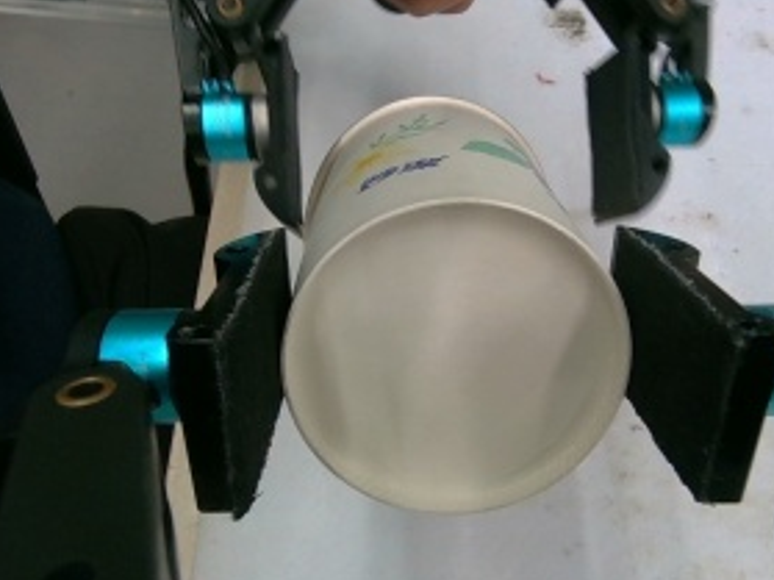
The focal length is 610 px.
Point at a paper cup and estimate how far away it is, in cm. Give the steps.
Position in the image: (456, 339)
Endpoints: (288, 406), (572, 231)
Apparent size = √((572 - 288)² + (406 - 231)²) = 334 px
Real size ≈ 4.8 cm
Distance = focal length · real size / apparent size = 610 · 4.8 / 334 = 8.8 cm
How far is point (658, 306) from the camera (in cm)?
8.4
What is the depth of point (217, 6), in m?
0.13
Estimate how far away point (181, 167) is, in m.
1.09
